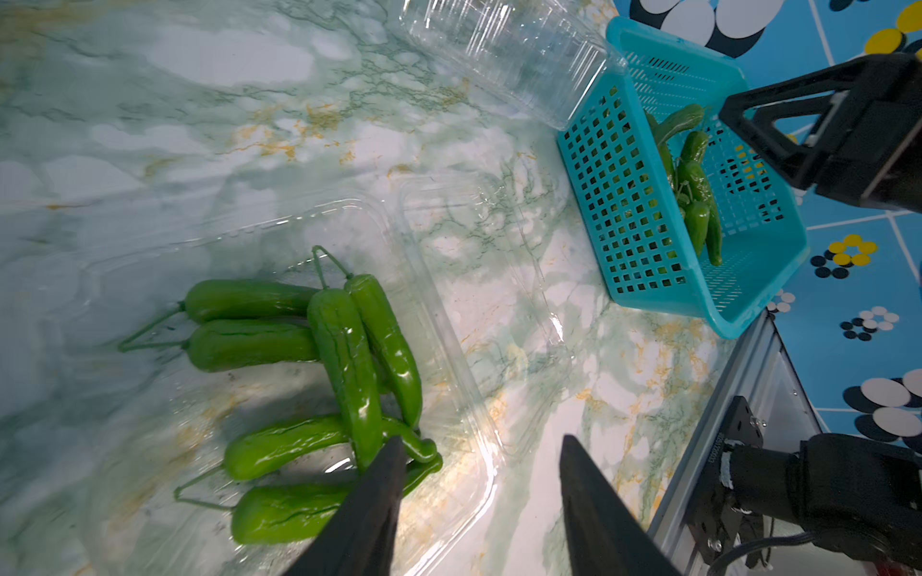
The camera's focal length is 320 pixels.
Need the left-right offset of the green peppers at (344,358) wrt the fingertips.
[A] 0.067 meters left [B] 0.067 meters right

[A] 0.067 meters left

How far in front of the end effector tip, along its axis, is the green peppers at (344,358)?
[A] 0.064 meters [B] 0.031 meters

[A] 0.064 meters

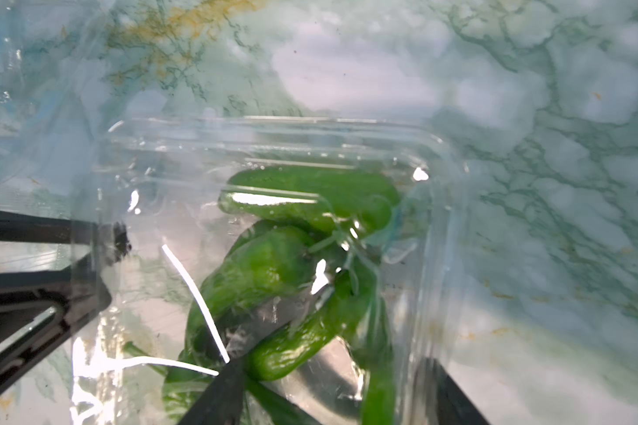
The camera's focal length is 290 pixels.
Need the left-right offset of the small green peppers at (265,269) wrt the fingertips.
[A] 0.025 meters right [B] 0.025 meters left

[B] 0.025 meters left

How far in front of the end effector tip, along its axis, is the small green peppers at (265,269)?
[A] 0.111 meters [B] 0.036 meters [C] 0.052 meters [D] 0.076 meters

[B] 0.036 meters

